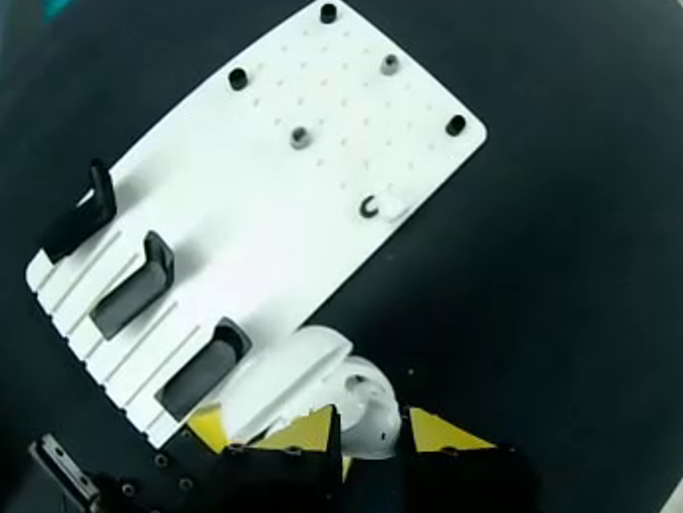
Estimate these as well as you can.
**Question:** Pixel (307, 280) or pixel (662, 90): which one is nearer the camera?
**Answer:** pixel (307, 280)

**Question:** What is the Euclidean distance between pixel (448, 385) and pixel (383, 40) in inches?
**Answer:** 9.3

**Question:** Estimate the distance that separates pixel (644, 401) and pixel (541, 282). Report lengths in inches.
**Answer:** 5.7

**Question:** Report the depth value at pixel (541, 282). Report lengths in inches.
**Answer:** 10.3

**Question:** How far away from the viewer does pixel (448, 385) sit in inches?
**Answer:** 9.8

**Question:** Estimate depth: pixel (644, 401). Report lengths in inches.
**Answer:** 10.1

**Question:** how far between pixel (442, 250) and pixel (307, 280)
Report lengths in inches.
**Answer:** 3.4

